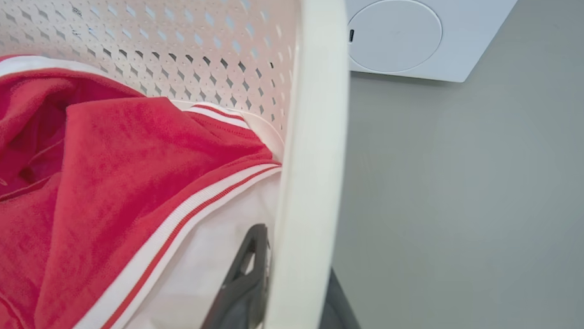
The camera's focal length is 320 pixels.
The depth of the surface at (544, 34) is 23.6 cm.
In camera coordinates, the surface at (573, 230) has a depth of 19.2 cm.
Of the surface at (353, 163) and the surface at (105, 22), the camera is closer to the surface at (105, 22).
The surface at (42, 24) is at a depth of 16.4 cm.
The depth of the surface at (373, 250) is 19.9 cm.
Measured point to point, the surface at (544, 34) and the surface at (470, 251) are 17.1 cm apart.
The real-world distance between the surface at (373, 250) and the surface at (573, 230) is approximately 11.9 cm.
